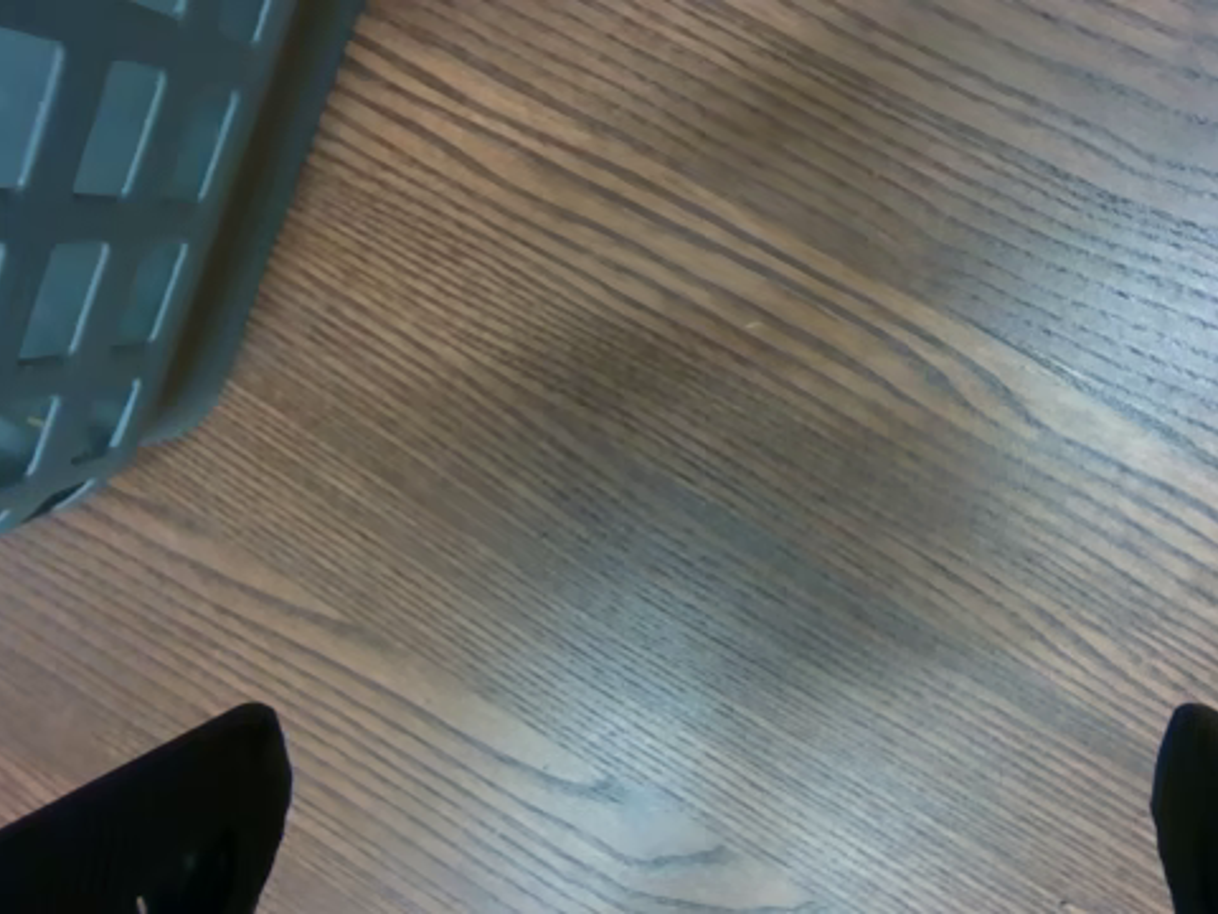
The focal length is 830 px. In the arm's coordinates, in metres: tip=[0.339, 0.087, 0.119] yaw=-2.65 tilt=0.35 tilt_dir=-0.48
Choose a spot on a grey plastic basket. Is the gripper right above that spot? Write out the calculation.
Grey plastic basket: pixel (77, 283)
Spot straight below the gripper: (802, 507)
Error right in the image ≈ -0.159 m
Error up in the image ≈ 0.055 m
Image right, in the arm's axes = (cos(yaw), sin(yaw)) = (cos(-2.65), sin(-2.65)) = (-0.882, -0.472)
Image up, in the arm's axes = (-sin(yaw), cos(yaw)) = (0.472, -0.882)
Move = error right × image right + error up × image up = -0.159 × (-0.882, -0.472) + 0.055 × (0.472, -0.882) = (0.166, 0.027) m
New position = tip + move = (0.339, 0.087) + (0.166, 0.027) = (0.505, 0.114) m
Distance to move = √(0.166² + 0.027²) = 0.168 m
Lined up (within 0.02 m)? 0.168 ≥ 0.02, so no
